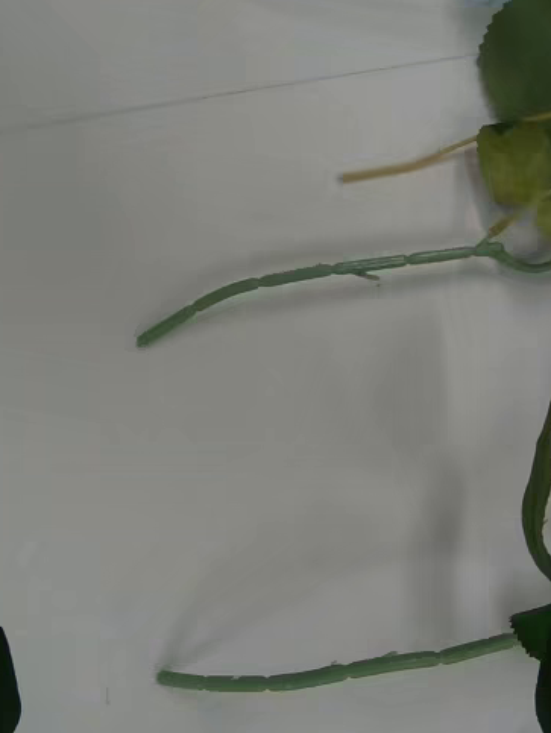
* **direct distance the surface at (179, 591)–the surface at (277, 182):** 19.3 cm
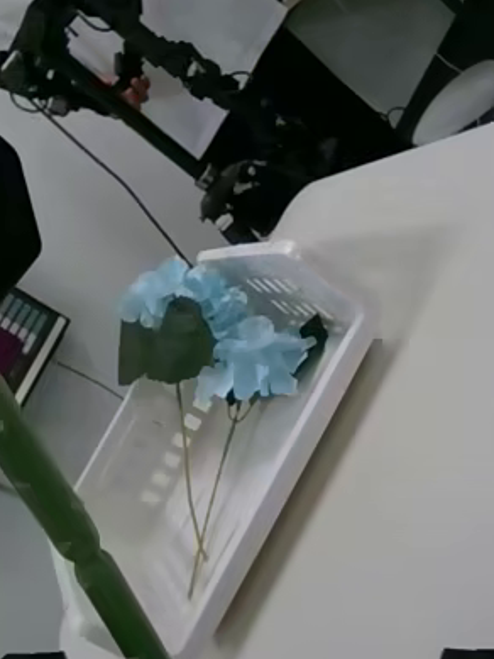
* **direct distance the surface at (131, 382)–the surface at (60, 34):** 58.8 cm
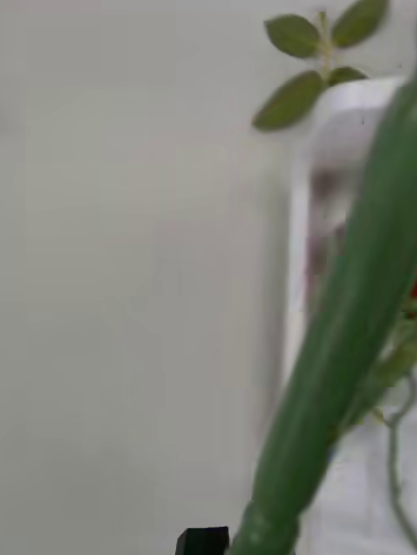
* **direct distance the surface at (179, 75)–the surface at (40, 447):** 37.0 cm
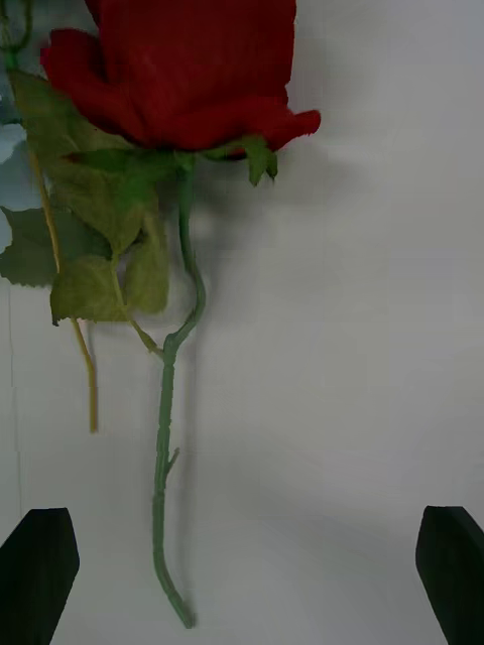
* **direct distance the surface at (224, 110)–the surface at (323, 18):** 6.8 cm
